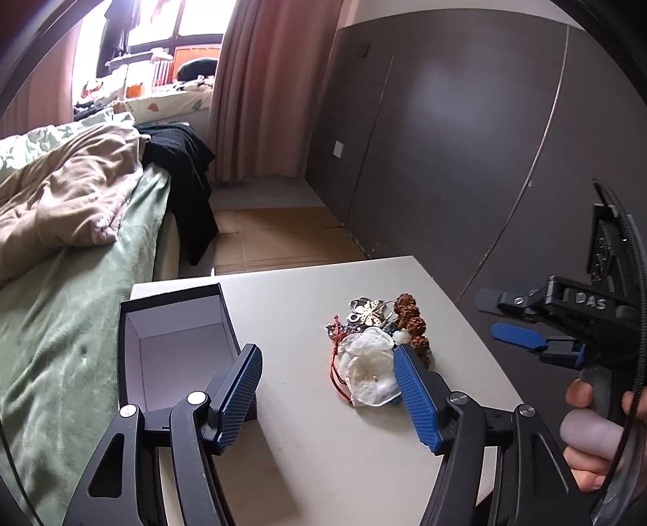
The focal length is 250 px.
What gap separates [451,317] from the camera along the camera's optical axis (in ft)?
1.064

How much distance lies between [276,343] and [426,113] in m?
0.888

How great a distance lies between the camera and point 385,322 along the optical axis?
0.296 metres

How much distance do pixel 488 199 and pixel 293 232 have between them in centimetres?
89.3

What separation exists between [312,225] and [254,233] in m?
0.309

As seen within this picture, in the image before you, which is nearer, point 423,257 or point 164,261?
point 164,261

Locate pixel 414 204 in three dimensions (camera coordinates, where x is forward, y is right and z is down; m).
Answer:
(0.862, 0.328, -0.218)

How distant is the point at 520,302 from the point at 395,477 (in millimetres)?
177

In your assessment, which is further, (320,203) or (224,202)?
(320,203)

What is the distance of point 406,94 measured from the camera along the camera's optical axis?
793 mm

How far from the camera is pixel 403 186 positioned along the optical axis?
0.906 m

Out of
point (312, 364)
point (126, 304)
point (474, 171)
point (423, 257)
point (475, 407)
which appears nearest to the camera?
point (475, 407)

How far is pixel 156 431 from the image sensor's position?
0.050 m

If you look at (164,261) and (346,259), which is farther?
(346,259)

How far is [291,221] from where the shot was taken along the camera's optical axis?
51.82 inches

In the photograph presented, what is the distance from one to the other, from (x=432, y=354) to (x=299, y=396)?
6.59 inches

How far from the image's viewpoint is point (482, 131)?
551 millimetres

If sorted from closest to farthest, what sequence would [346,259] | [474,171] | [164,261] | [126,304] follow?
[126,304] < [164,261] < [474,171] < [346,259]

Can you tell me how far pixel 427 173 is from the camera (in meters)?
0.782

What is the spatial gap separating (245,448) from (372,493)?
0.375ft

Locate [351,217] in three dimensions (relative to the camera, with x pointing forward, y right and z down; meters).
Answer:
(1.268, 0.142, -0.233)

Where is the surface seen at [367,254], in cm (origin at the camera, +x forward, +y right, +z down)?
(116.5, 20.7, -3.8)

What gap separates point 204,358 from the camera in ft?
0.699
